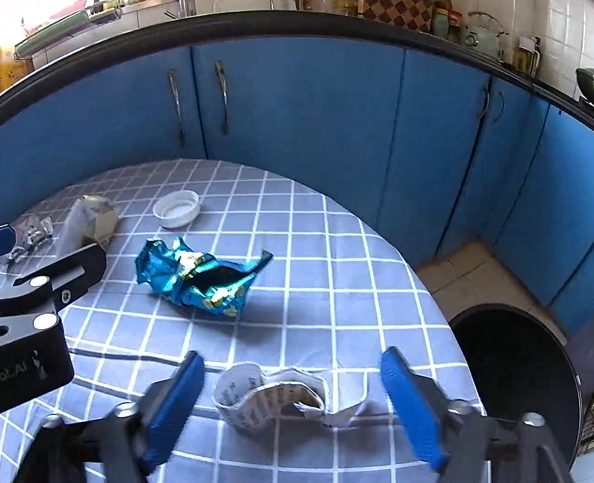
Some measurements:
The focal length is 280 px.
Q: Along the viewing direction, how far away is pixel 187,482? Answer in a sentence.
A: The range from the camera to pixel 187,482 is 8.4 cm.
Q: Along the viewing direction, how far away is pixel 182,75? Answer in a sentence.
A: The range from the camera to pixel 182,75 is 30.7 cm.
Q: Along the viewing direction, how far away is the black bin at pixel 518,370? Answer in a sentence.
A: The range from the camera to the black bin at pixel 518,370 is 24.6 cm.
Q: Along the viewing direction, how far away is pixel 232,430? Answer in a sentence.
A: The range from the camera to pixel 232,430 is 10.6 cm.
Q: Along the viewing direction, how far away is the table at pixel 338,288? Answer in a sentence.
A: The range from the camera to the table at pixel 338,288 is 17.0 cm.
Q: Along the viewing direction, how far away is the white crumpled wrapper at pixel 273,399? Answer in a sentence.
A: The range from the camera to the white crumpled wrapper at pixel 273,399 is 10.0 cm.
